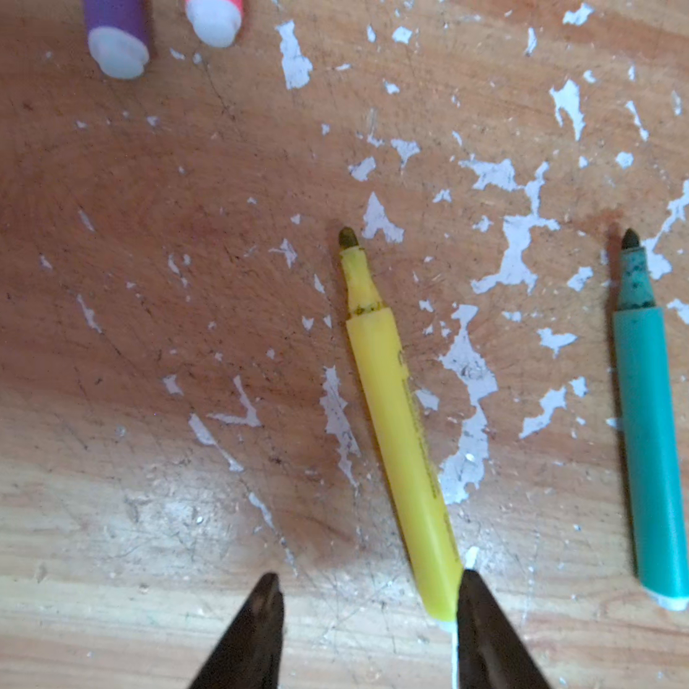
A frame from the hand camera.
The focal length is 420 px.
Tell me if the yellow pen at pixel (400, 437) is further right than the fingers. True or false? True.
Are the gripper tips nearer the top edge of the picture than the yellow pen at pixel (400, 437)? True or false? False.
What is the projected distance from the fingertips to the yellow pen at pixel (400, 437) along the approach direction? The yellow pen at pixel (400, 437): 4.3 cm.
